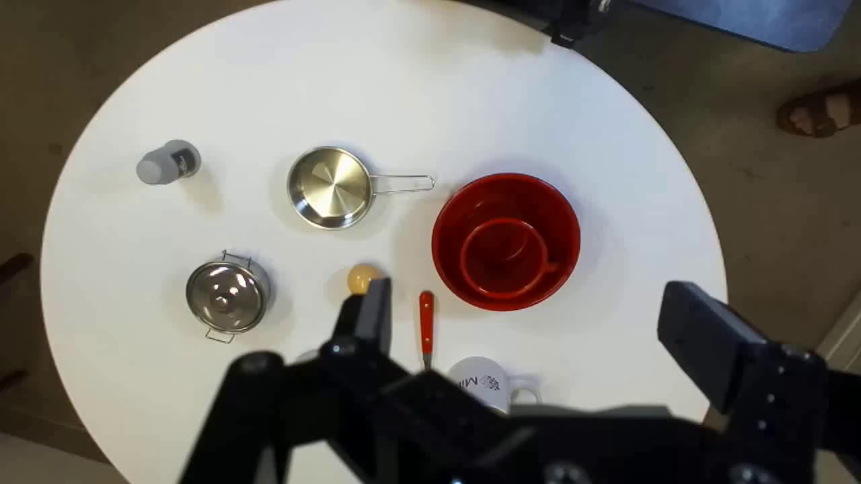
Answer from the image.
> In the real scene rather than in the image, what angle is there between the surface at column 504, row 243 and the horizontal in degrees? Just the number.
1
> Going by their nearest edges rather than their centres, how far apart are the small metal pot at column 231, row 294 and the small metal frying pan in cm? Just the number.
9
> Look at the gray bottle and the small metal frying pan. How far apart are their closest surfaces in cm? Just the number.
11
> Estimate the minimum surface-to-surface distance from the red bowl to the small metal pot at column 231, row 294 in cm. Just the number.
21
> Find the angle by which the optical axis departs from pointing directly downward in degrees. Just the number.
21
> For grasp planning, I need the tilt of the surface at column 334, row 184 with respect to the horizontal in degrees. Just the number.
1
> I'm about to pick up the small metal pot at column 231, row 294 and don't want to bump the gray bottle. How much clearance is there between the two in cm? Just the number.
10
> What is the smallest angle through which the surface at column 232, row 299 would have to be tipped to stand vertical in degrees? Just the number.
88
